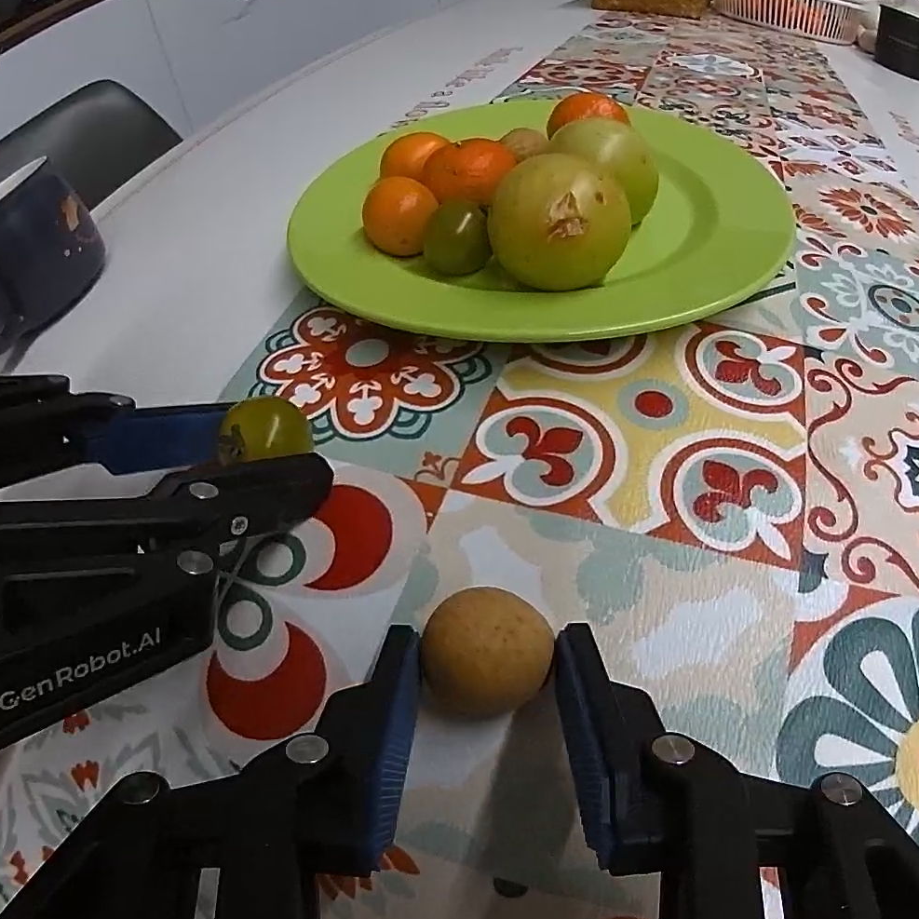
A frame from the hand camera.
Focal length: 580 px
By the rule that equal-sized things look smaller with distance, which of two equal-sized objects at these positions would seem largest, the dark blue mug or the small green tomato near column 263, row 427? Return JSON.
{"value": "the small green tomato"}
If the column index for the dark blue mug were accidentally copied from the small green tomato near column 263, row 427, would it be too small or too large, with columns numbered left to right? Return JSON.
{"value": "too large"}
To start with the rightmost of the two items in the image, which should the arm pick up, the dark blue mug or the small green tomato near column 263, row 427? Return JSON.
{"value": "the small green tomato"}
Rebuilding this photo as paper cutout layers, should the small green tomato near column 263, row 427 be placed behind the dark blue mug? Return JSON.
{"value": "no"}
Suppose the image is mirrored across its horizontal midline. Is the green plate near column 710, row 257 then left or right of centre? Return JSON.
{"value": "right"}
